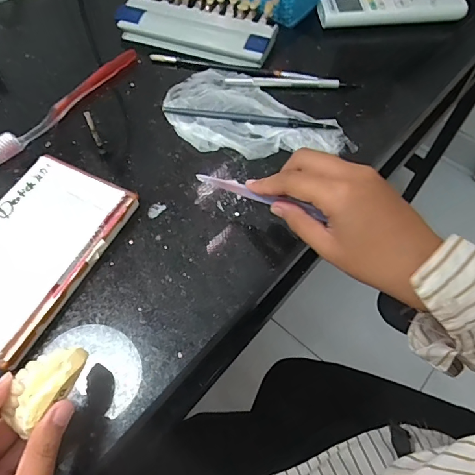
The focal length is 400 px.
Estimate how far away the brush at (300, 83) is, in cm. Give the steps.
Edge pixels: (224, 81), (356, 84)
Actual span parallel to the image plane ≈ 13.4 cm
Apparent span = √((356 − 224)² + (84 − 81)²) = 132 px
Distance from the camera = focal length × actual span / apparent span = 400 × 13.4 / 132 = 40.6 cm
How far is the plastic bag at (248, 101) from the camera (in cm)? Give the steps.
Edge pixels: (164, 114), (357, 148)
Actual span parallel to the image plane ≈ 18.5 cm
Apparent span = √((357 − 164)² + (148 − 114)²) = 196 px
Distance from the camera = focal length × actual span / apparent span = 400 × 18.5 / 196 = 37.8 cm
